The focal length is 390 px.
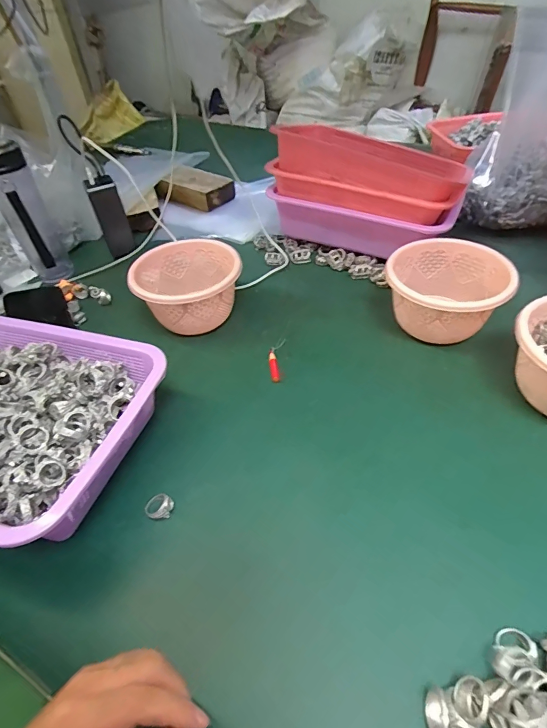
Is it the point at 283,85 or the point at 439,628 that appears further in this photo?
the point at 283,85

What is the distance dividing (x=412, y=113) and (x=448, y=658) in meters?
1.935

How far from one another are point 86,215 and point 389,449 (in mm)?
725

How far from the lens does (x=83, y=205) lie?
0.771 metres

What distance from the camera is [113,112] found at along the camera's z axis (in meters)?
1.711

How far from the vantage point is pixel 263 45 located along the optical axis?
69.77 inches

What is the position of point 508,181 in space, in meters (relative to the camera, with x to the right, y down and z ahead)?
(0.418, -0.325, 0.703)

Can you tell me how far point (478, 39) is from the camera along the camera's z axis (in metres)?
1.681

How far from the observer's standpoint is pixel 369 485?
0.417 meters

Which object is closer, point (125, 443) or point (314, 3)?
point (125, 443)

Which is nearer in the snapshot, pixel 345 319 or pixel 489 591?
pixel 489 591

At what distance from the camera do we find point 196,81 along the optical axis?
2.087 m

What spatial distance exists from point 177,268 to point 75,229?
0.308 m

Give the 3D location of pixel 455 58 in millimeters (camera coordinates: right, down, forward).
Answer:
(803, -1347, 1740)

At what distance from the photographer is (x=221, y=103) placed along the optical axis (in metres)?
2.176

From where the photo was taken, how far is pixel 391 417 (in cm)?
46.3

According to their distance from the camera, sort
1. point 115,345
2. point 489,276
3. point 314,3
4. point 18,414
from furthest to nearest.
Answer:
point 314,3, point 489,276, point 115,345, point 18,414

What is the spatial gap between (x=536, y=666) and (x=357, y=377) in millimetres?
312

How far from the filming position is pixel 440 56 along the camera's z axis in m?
1.735

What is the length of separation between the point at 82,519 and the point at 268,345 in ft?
0.982

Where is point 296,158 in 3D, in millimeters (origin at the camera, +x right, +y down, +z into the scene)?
(38, -339, 652)

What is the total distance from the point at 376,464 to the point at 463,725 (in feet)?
0.708

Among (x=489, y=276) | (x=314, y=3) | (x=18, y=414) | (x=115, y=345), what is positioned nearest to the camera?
(x=18, y=414)
